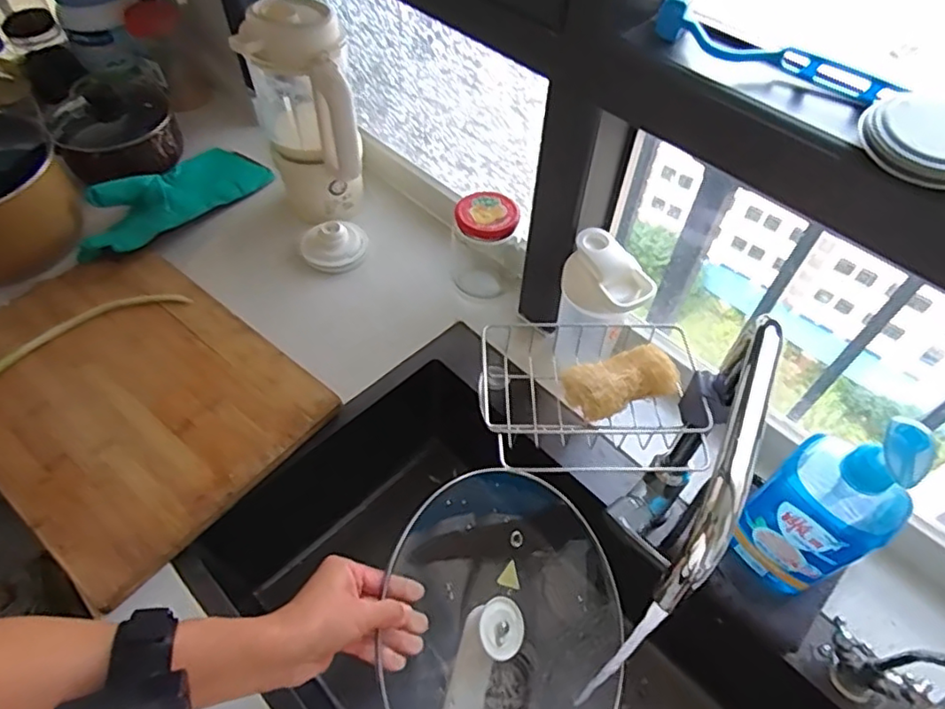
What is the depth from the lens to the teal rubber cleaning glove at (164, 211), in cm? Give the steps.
Opposite edges: (83, 239), (271, 181)
Actual size parallel to the image plane ≈ 30.1 cm
Size in the image = √((271 - 83)² + (239 - 181)²) = 197 px
Focal length ≈ 600 px
Depth = focal length × actual size / size in the image = 600 × 30.1 / 197 = 91.7 cm
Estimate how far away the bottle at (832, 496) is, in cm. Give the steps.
Opposite edges: (762, 581), (921, 423)
Actual size parallel to the image plane ≈ 19.5 cm
Size in the image = √((921 - 762)² + (581 - 423)²) = 224 px
Depth = focal length × actual size / size in the image = 600 × 19.5 / 224 = 52.2 cm
